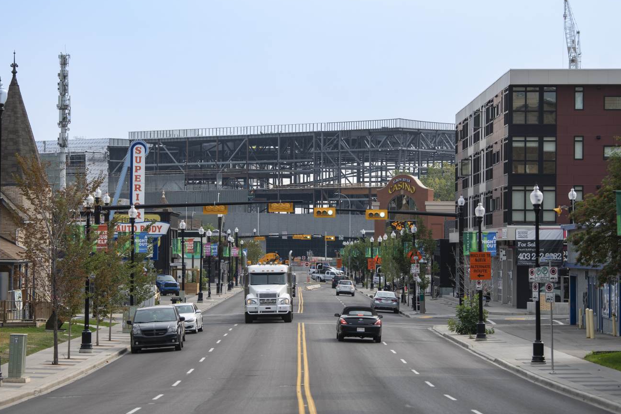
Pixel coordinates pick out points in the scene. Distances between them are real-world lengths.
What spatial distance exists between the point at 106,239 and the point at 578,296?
2875cm

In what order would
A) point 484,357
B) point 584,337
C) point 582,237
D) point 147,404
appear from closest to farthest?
1. point 147,404
2. point 582,237
3. point 484,357
4. point 584,337

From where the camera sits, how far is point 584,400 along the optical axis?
1000 inches

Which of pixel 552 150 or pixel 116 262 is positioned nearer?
pixel 116 262

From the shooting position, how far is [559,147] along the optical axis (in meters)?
74.6

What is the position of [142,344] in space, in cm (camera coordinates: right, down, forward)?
(-715, 584, 3993)

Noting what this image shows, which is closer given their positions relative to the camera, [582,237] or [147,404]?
[147,404]

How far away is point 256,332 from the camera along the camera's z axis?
50.3m

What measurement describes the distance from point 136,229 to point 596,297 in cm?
2788

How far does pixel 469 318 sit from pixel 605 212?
62.3 ft

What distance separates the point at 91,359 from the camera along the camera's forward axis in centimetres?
3608

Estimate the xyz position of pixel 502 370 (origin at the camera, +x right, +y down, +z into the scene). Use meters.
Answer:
(6.91, 5.88, 33.85)

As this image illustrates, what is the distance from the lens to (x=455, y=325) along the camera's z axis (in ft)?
167

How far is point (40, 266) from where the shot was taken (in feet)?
114

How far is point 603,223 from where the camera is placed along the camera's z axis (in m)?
32.3

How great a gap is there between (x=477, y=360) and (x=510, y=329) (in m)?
16.9

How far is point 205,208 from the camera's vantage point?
68.0 metres

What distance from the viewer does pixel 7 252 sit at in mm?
50840

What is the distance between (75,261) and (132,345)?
26.1 feet

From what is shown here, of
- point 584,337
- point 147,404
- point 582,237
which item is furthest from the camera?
point 584,337

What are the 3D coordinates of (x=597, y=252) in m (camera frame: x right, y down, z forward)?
(9.89, 1.56, 32.41)

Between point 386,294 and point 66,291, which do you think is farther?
point 386,294

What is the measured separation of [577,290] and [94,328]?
27.7 metres
